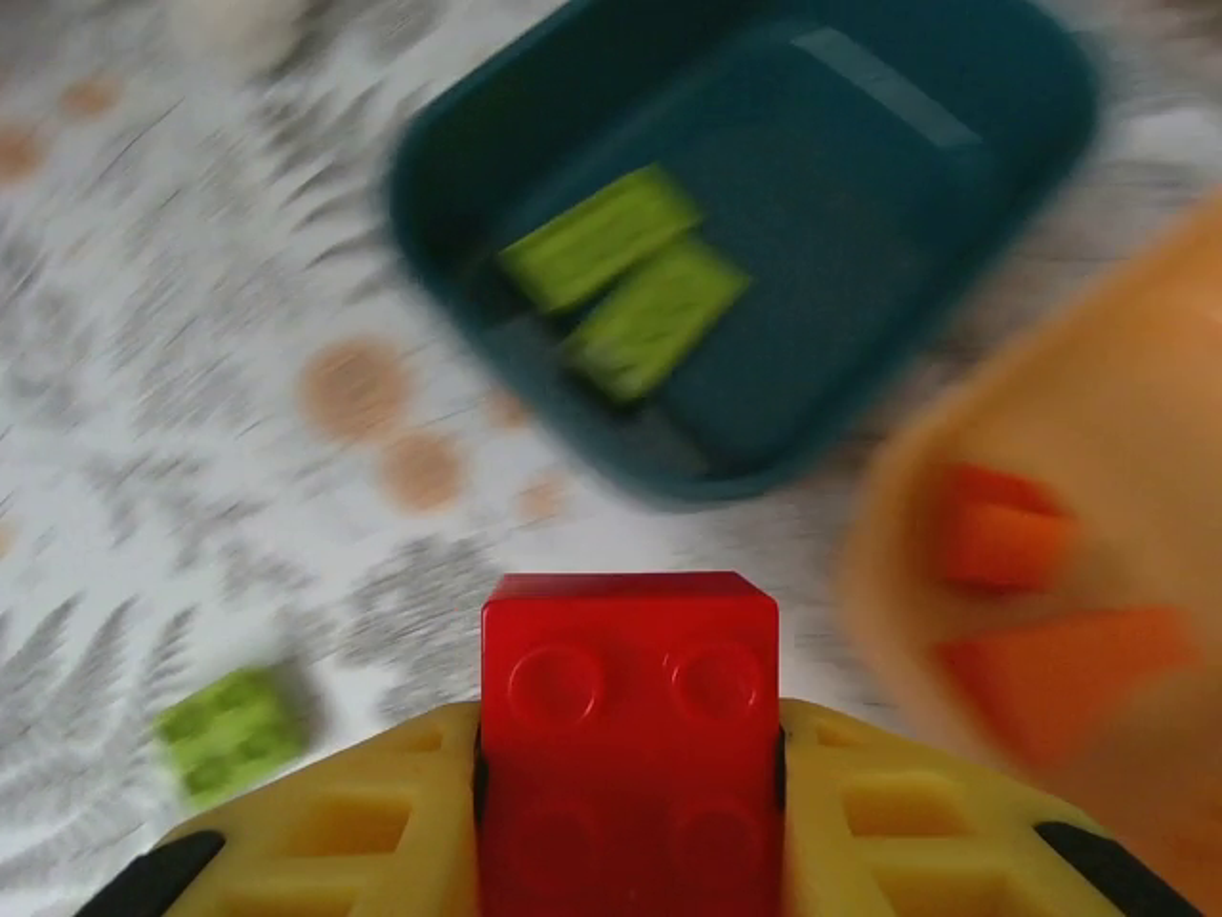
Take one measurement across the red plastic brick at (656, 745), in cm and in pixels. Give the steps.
True size ≈ 3.0 cm
Opposite edges: (482, 745), (776, 745)
Size in the image = 776 - 482 = 294 px
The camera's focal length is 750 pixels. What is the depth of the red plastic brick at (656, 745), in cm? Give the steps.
Depth = focal length * true size / size in the image = 750 * 3.0 / 294 = 7.7 cm
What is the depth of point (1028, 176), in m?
0.30
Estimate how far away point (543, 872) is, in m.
0.07
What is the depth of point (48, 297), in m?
0.28
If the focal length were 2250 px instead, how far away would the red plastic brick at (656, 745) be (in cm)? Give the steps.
Depth = focal length * true size / size in the image = 2250 * 3.0 / 294 = 23.0 cm
